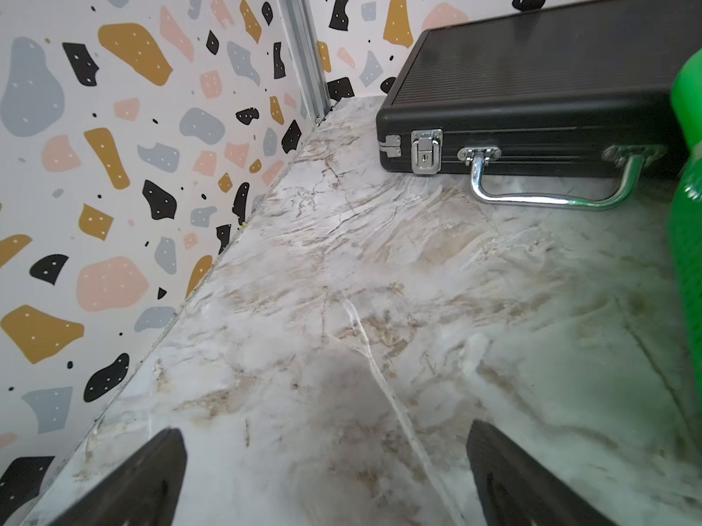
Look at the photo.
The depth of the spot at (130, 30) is 255 millimeters.
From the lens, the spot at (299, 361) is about 216 millimeters away.
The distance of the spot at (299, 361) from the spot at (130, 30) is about 314 millimeters.
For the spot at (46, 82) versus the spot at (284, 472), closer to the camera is the spot at (284, 472).
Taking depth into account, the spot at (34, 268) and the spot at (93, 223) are 55 millimeters apart.
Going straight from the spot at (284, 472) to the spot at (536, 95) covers 314 millimeters.
